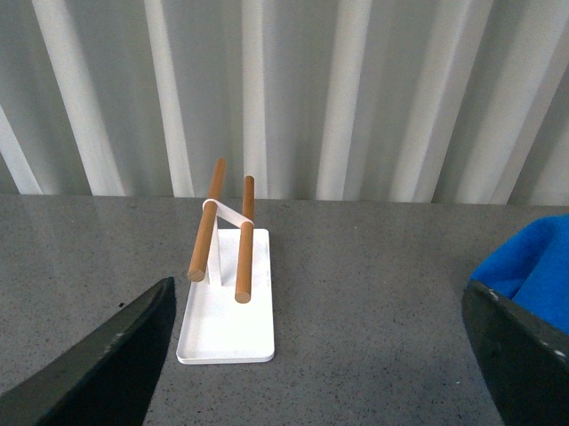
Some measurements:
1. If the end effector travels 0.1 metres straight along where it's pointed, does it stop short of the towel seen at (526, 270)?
Yep
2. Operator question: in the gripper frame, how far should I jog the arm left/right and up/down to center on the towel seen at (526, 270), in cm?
Right 26.5 centimetres, then down 17.9 centimetres
